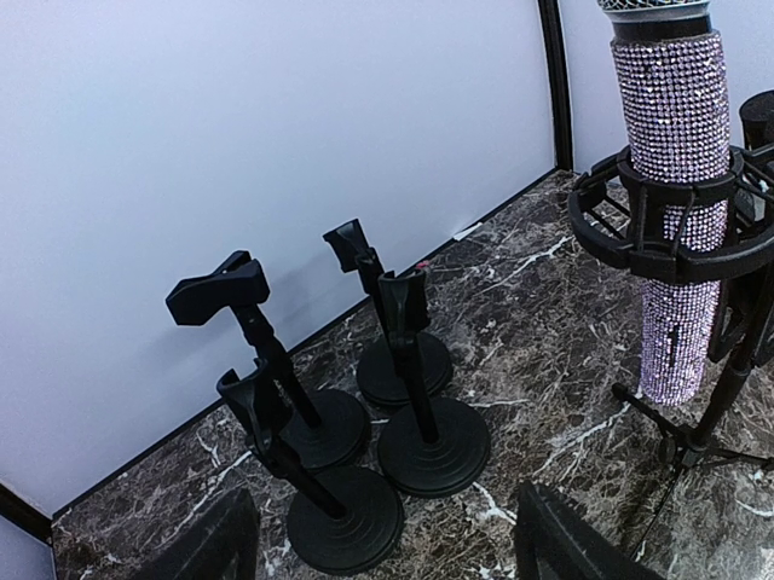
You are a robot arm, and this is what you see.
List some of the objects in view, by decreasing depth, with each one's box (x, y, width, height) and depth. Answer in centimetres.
- black microphone stand: [323, 219, 131, 192], 46.0 cm
- black microphone stand: [166, 250, 205, 222], 42.2 cm
- black microphone stand: [377, 271, 114, 227], 37.3 cm
- black microphone stand: [216, 359, 188, 216], 33.3 cm
- black tripod stand: [612, 265, 162, 288], 27.1 cm
- sparkly rhinestone microphone: [599, 0, 130, 405], 9.6 cm

